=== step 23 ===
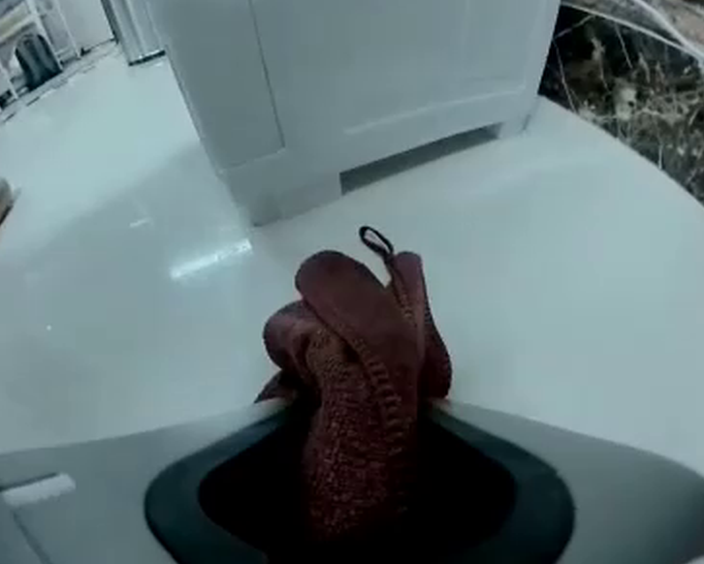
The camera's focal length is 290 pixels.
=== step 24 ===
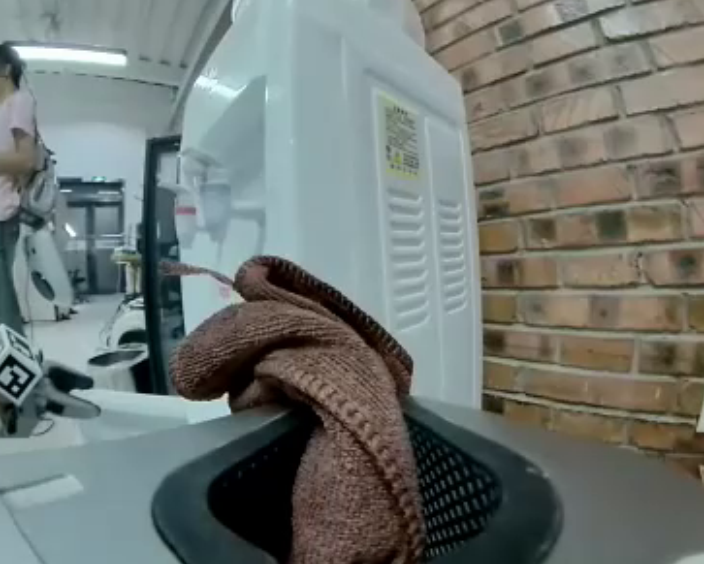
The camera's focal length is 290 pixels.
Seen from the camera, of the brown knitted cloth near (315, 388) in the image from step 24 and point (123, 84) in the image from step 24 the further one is point (123, 84) in the image from step 24.
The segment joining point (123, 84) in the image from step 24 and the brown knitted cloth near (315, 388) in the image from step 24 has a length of 439.2 centimeters.
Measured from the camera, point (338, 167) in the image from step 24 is 18.7 centimeters away.
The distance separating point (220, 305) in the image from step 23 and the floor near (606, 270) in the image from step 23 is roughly 24.4 centimeters.
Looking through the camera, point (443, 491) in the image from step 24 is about 7.6 centimeters away.
